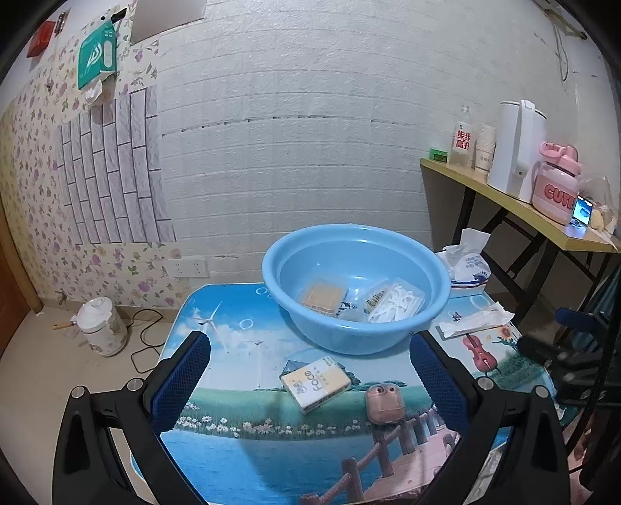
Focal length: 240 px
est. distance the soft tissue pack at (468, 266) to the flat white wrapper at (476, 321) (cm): 12.5
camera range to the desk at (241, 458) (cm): 17.0
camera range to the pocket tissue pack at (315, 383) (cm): 23.3
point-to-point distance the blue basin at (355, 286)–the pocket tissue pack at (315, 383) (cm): 21.3
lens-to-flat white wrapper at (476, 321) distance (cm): 30.8
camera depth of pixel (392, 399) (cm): 20.7
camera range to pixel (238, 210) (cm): 76.5
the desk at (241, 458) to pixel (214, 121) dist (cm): 79.0
